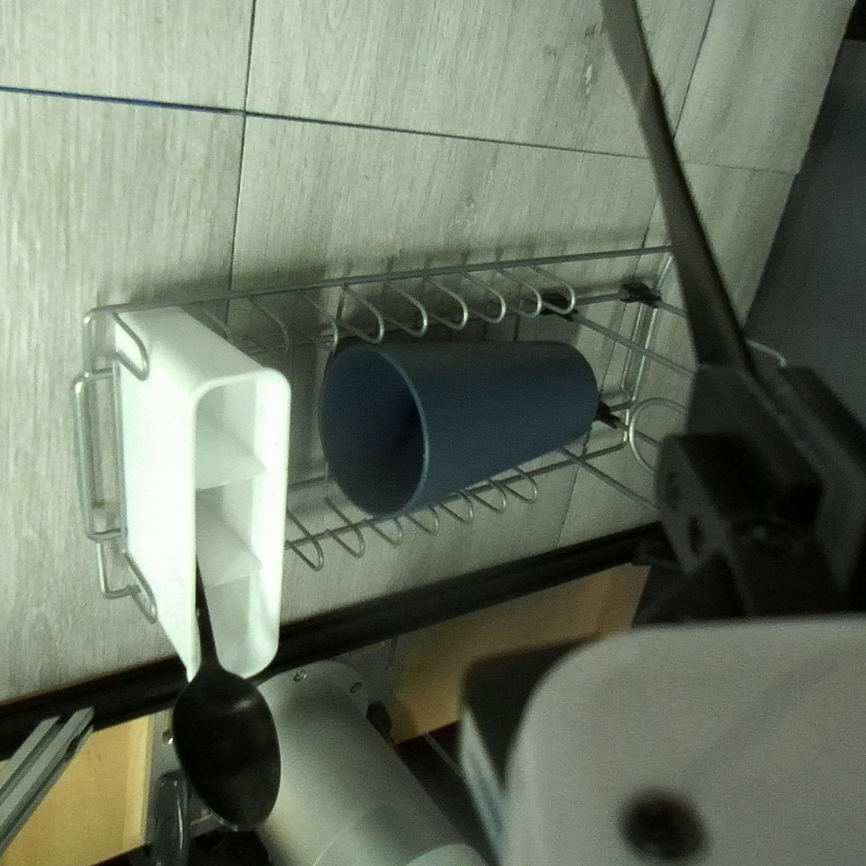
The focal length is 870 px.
End to end, the dark blue cup located at 451,422 spans about 15.8 centimetres.
The span of the dark blue cup located at 451,422 from edge to edge is 7.8 centimetres.
The dark blue cup located at 451,422 and the dark spoon located at 225,734 sit about 17.5 centimetres from each other.
In the depth comparison of the dark blue cup located at 451,422 and the dark spoon located at 225,734, the closer one is the dark spoon.
